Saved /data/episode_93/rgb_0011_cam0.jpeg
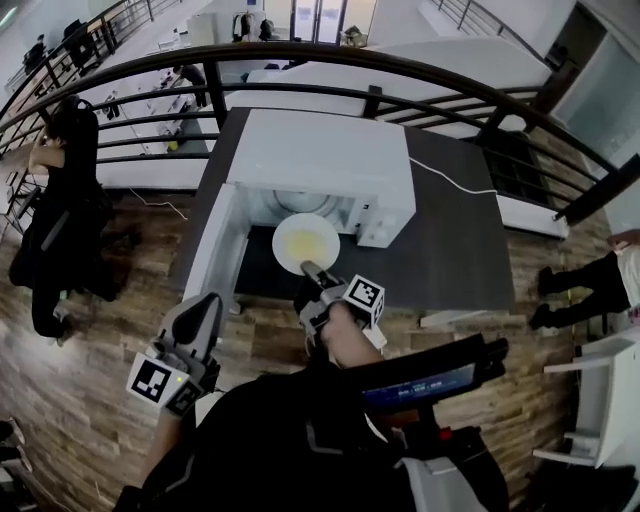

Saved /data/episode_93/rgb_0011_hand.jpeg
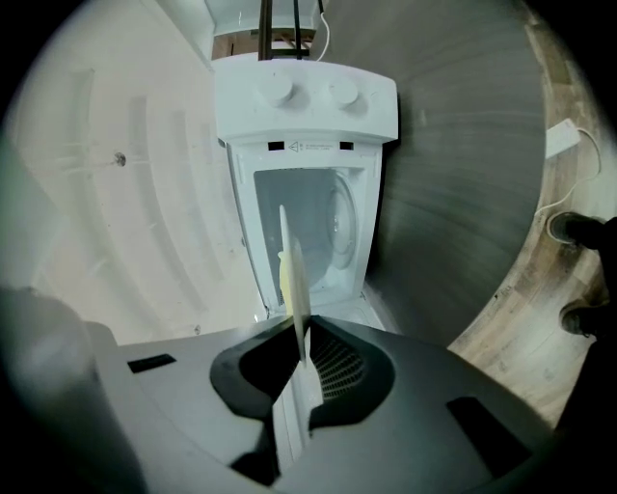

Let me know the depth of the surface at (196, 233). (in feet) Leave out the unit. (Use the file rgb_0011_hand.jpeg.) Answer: 12.3
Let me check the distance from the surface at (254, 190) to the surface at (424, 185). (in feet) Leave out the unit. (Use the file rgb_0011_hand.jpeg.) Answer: 0.8
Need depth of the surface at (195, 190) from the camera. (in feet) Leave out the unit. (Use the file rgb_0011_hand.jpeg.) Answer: 12.0
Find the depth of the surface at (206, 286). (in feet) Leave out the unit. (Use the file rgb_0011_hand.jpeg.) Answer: 12.9
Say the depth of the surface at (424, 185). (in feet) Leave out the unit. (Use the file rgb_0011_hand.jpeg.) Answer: 0.5
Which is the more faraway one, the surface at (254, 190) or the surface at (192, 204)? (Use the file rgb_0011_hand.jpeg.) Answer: surface at (192, 204)
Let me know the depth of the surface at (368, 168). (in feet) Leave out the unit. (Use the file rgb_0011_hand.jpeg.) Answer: 0.7
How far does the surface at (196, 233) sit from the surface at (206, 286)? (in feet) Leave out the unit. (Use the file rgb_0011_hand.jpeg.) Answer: 5.4
